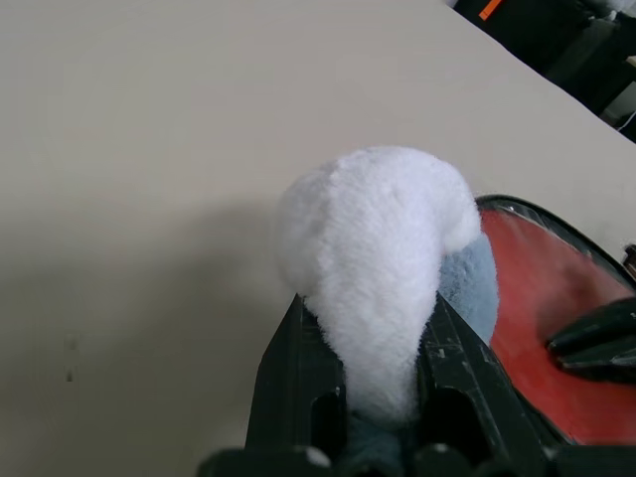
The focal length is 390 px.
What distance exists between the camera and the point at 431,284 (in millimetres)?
68

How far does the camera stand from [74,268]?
128 mm

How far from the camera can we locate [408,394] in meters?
0.06

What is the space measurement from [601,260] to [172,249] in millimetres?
265

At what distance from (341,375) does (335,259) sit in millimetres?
18

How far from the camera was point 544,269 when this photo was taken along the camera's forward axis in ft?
0.73

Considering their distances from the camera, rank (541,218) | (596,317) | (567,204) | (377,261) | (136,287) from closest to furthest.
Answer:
(377,261)
(136,287)
(596,317)
(541,218)
(567,204)

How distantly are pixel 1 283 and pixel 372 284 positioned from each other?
0.388 feet

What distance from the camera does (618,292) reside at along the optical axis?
0.24 m

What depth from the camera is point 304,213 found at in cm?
7.3

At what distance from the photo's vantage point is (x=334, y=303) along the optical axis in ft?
0.21

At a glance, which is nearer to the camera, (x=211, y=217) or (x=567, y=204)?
(x=211, y=217)

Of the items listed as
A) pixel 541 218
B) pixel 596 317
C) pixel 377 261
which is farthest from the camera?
pixel 541 218

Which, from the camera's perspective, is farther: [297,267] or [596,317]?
[596,317]

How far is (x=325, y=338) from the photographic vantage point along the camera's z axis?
6.5 centimetres

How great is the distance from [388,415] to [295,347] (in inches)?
0.72

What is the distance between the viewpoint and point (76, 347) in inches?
4.54

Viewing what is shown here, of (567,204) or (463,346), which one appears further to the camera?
(567,204)

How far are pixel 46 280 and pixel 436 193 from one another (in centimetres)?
12.1

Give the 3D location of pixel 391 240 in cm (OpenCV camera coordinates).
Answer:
(1.2, 0.0, 6.4)

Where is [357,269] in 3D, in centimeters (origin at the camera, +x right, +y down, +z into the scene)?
(0.6, 0.5, 6.4)

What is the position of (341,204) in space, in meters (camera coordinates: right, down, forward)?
(0.004, -0.006, 0.068)

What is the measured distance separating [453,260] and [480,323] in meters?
0.02
